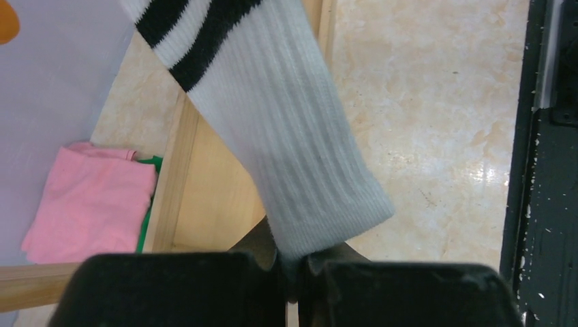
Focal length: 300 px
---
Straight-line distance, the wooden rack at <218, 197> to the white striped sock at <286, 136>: 0.411 m.
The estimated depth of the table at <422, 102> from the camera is 0.436 m.
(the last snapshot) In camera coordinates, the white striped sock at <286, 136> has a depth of 0.077 m.
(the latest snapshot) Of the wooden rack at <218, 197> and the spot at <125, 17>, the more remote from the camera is the spot at <125, 17>.
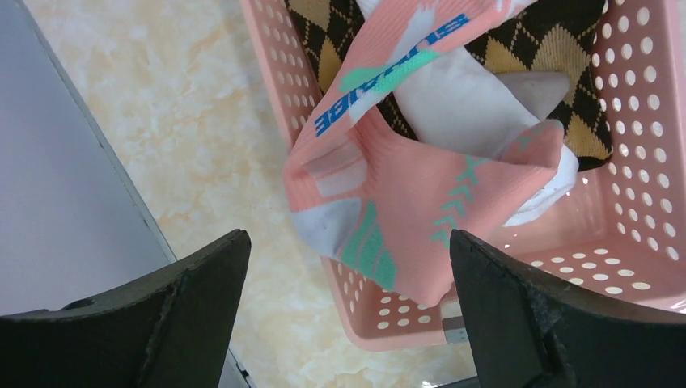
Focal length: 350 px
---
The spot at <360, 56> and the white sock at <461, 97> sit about 0.071 m from each other.
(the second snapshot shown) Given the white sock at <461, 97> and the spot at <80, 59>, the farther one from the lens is the spot at <80, 59>.
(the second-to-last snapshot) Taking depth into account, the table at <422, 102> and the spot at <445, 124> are 0.046 m apart.
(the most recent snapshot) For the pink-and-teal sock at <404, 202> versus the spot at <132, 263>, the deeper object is the spot at <132, 263>.
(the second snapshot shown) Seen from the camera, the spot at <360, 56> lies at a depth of 0.187 m.
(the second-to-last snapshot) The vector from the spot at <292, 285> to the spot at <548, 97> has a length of 0.484 m.
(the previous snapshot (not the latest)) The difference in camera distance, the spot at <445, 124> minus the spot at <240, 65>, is 0.346 m.
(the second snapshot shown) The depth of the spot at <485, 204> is 0.174 m.
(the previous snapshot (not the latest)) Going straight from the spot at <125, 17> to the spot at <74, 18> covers 0.105 m.
